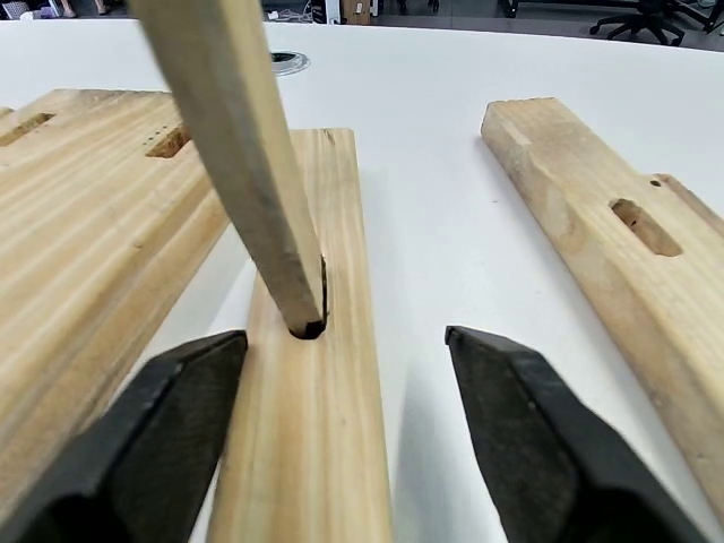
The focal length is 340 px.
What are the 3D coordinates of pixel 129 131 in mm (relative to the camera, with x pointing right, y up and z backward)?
(-111, 84, -169)

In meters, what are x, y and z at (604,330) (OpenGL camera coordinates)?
(0.096, -0.011, -0.133)

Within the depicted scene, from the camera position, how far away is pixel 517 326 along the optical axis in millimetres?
136

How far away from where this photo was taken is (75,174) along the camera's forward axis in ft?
0.47

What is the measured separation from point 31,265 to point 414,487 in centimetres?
13.5

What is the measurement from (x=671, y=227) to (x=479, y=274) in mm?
74

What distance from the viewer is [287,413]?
0.282 ft

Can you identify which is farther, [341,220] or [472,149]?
[472,149]

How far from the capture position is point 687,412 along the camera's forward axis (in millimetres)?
99

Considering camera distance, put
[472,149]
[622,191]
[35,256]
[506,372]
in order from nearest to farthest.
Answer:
[506,372] < [35,256] < [622,191] < [472,149]

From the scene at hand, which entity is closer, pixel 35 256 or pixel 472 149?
pixel 35 256

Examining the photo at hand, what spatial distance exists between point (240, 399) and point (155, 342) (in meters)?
0.06

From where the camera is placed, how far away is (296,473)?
7.7 cm

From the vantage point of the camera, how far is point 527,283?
15.0 centimetres

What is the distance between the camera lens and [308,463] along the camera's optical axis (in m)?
0.08

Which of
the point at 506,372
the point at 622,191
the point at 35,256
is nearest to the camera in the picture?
the point at 506,372

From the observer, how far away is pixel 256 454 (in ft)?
0.26

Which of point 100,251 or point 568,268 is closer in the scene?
point 100,251

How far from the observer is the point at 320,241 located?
0.416 ft

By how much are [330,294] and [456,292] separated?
0.07m

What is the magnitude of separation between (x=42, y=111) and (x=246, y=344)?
20.7 cm

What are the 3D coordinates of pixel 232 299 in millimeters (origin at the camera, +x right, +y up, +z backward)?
(-51, 1, -142)

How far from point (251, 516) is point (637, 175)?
206 millimetres
